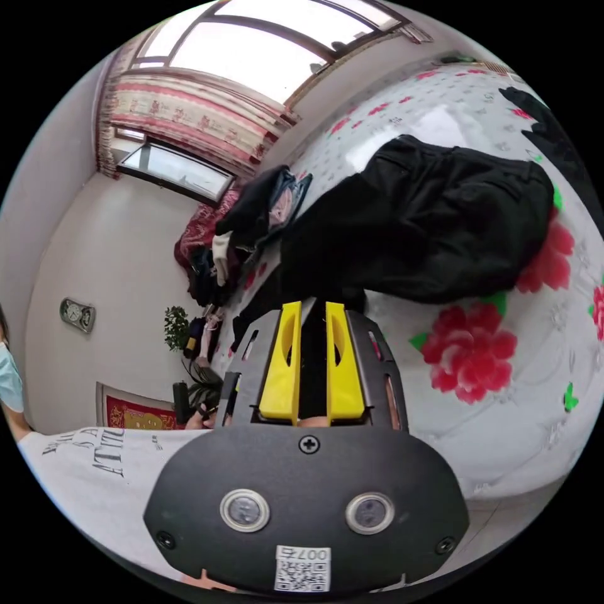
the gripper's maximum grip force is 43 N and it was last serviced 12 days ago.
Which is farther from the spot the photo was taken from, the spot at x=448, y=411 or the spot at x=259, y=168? The spot at x=259, y=168.
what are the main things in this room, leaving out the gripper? bed, black pants, pile of clothes, window, curtains, clock, plant
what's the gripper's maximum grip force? 43 N
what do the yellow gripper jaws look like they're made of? they look like they're made of hard plastic.
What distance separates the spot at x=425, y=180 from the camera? 247 mm.
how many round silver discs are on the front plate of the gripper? two
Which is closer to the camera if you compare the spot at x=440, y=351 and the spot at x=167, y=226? The spot at x=440, y=351.
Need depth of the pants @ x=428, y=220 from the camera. 232 mm.
